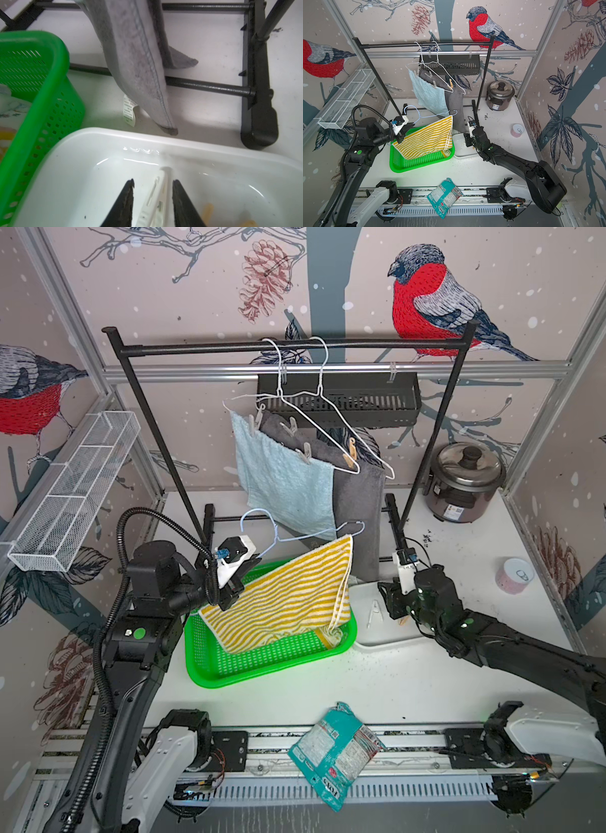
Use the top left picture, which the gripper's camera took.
Measure pixel (61, 82) to the white tray at pixel (108, 136), straight line. I need it in meters. Answer in JSON.
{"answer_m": 0.068}
Which of these is closer to the viewer: pixel (130, 121) or the white tray at pixel (108, 136)? Answer in JSON.
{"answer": "white tray at pixel (108, 136)"}
Could you tell me how far apart pixel (205, 28) and pixel (71, 103) really are? I need it in meters. Answer in JSON.
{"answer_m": 0.273}
Could you estimate how far pixel (14, 106) is from the camera? I need it in meters. Answer in JSON.
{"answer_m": 0.192}
the depth at pixel (141, 187)? I need it in meters. Answer in JSON.
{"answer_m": 0.158}
Which is farther from the spot the photo was taken from, pixel (159, 171) or pixel (205, 28)? Answer in JSON.
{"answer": "pixel (205, 28)"}
Estimate the distance from the camera to pixel (71, 103). I need it in meters. Answer in JSON.
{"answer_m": 0.169}
